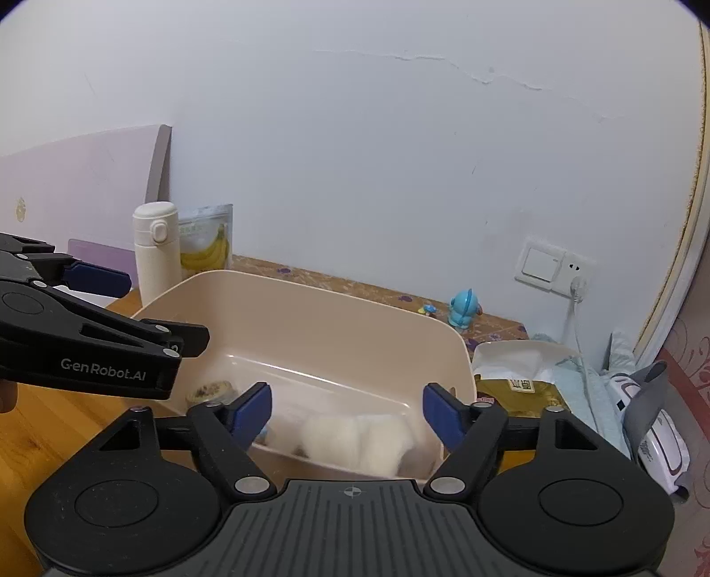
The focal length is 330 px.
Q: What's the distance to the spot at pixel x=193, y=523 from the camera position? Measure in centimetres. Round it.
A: I'd estimate 4 cm.
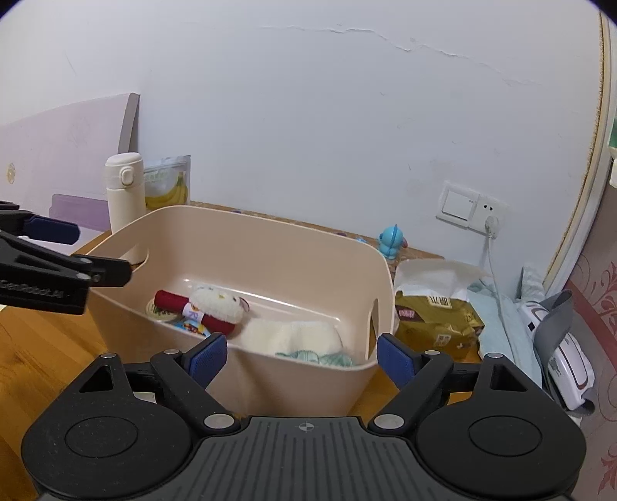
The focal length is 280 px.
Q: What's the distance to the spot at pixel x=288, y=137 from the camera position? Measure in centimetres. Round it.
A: I'd estimate 56 cm.
